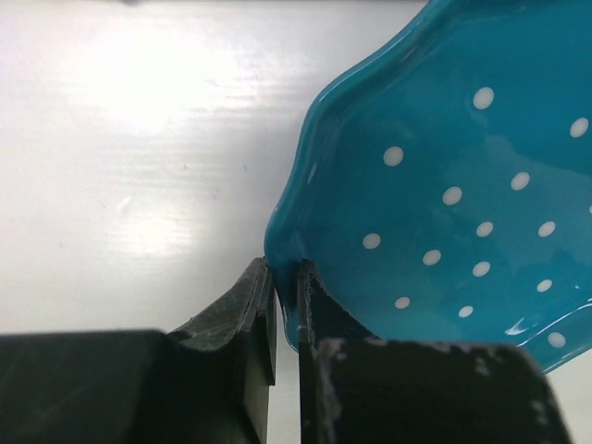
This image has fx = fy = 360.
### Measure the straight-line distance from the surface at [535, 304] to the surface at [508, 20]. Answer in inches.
5.5 in

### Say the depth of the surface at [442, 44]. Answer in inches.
5.3 in

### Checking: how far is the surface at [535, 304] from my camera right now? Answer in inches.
7.5 in

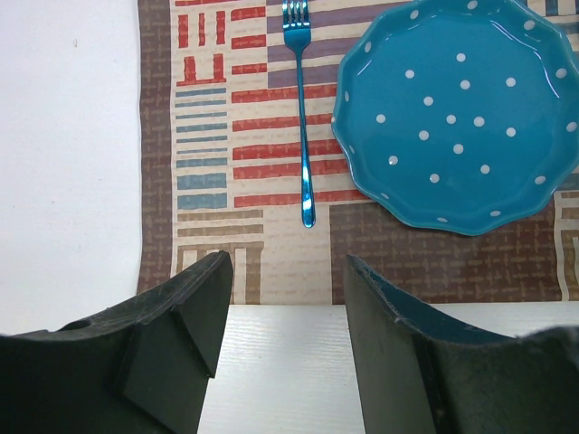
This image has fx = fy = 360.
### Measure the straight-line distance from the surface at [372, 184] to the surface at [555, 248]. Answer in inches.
6.3 in

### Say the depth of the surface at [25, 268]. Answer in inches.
12.9 in

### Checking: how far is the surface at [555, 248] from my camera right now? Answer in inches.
11.3 in

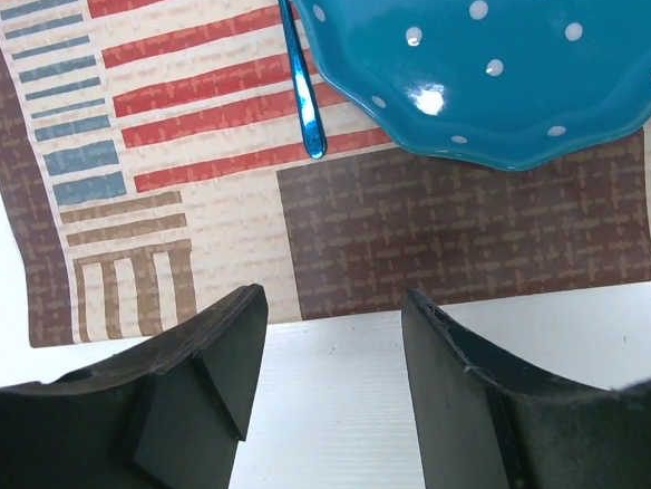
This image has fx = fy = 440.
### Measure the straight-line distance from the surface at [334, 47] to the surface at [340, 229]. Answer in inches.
3.6 in

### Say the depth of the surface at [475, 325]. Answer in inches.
9.3 in

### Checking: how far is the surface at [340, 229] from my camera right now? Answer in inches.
9.3 in

